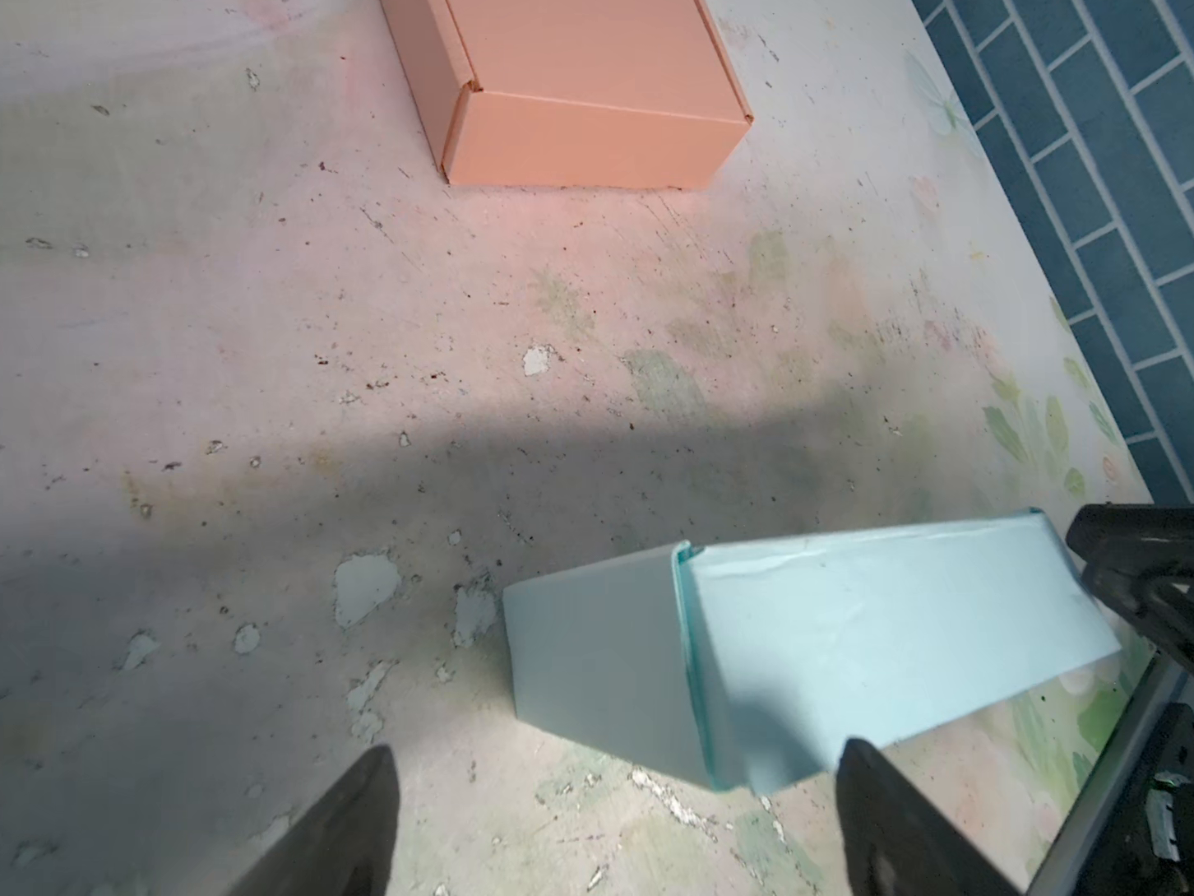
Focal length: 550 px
the paper box @ 719,661 is the destination; in depth from the camera, the orange box @ 571,78 goes closer
The way the orange box @ 571,78 must go, vertically in the frame, to land at the paper box @ 719,661 is down.
